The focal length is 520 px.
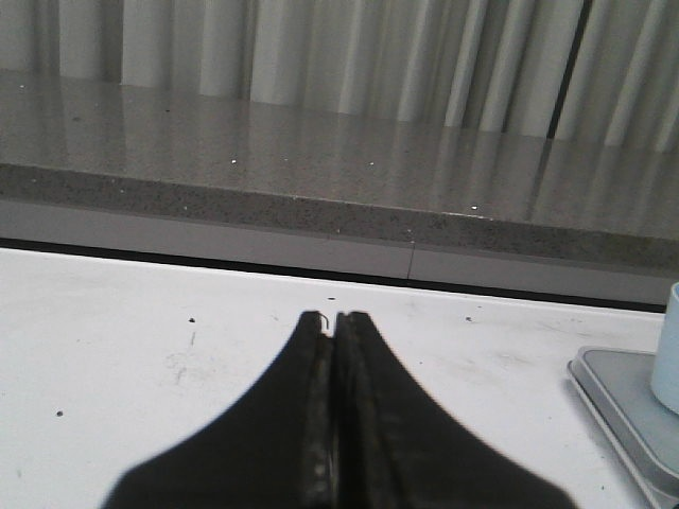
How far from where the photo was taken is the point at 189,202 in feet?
1.860

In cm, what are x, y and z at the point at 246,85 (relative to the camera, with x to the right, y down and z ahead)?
(-21.1, -32.8, 117.7)

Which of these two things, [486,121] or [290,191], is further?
[486,121]

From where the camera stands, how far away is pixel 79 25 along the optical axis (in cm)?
106.0

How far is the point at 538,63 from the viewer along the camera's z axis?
114.2 centimetres

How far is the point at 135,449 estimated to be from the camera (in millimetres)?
338

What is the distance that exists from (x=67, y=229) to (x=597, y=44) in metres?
1.088

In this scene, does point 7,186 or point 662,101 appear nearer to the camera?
point 7,186

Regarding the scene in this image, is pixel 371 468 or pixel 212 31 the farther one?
pixel 212 31

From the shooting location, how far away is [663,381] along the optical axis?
383 mm

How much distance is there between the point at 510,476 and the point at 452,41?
3.879 feet

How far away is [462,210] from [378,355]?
508 mm

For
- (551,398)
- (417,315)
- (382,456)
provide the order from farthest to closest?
(417,315) > (551,398) > (382,456)

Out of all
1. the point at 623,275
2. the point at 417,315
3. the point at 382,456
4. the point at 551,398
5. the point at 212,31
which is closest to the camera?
the point at 382,456

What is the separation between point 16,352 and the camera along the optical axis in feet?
1.352

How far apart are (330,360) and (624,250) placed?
1.889 ft

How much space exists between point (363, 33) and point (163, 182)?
699 mm

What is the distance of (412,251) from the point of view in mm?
599

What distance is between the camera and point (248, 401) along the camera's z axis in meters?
0.080

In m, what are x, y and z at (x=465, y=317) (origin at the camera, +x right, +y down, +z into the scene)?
(0.133, 0.093, 0.556)

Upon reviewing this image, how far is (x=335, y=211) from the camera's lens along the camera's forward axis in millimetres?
571

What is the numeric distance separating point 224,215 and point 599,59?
3.172 feet

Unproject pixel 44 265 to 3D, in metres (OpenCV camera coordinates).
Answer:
(-0.311, 0.036, 0.550)
